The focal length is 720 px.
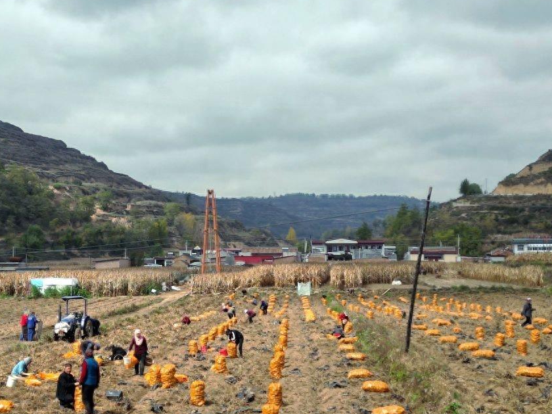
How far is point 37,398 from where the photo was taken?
19003 mm

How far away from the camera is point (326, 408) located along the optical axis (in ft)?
62.5

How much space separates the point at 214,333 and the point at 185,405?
40.1 ft

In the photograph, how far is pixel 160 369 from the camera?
21.3 meters

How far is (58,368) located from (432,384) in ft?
40.1

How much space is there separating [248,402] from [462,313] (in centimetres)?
2878

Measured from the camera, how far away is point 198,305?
53.7 m

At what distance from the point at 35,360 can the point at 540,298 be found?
42704 millimetres

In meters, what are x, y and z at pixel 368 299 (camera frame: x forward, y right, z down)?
(56.00, 6.85, 7.22)

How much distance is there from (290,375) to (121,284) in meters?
45.7

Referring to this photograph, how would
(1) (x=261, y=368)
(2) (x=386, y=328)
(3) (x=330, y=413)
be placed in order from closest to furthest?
(3) (x=330, y=413)
(1) (x=261, y=368)
(2) (x=386, y=328)

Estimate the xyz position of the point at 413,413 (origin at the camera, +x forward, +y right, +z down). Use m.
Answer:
(18.55, 3.40, 5.25)

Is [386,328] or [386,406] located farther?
[386,328]

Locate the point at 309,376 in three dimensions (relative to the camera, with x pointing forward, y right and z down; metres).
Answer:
(23.83, 1.02, 5.61)

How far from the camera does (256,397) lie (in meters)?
20.2

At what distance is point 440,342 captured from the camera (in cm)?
3104

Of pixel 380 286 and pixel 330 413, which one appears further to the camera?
pixel 380 286

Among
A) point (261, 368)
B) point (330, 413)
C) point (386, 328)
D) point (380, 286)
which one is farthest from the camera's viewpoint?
point (380, 286)

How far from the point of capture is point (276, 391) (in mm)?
17052

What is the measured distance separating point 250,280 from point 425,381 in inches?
1970

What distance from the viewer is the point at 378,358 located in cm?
2661

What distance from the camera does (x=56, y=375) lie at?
72.6ft
